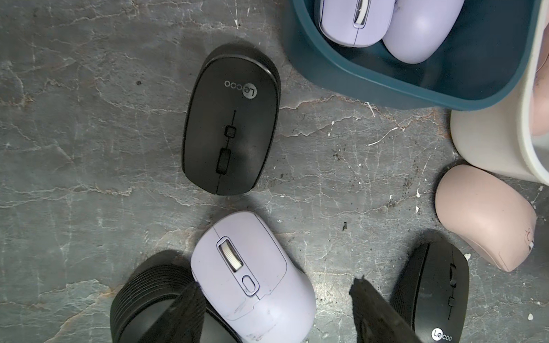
**Question:** what depth is the surface at [435, 49] at
[cm] Just the number.
**Answer:** 18.9

**Question:** For this image, determine the depth of the lavender mouse at pixel [252, 284]. [cm] Just the number.
**Answer:** 15.1

**Question:** Depth reading at the surface at [243, 238]? [cm] Just the number.
**Answer:** 15.6

**Question:** Which one is closer to the lens, the surface at [503, 211] or the surface at [64, 71], in this image?
**Answer:** surface at [64, 71]

**Question:** How far away from the viewer does the surface at [186, 228] sit? [cm] Just the number.
**Answer:** 17.5

**Question:** From the camera, how far is the surface at [82, 23]? [cm] Just the number.
**Answer:** 15.5

**Question:** Next, the distance between the lavender mouse at pixel [252, 284] and the surface at [64, 71]. [cm] Just the number.
**Answer:** 18.0

**Question:** depth from camera for the surface at [162, 139]
[cm] Just the number.
**Answer:** 16.9

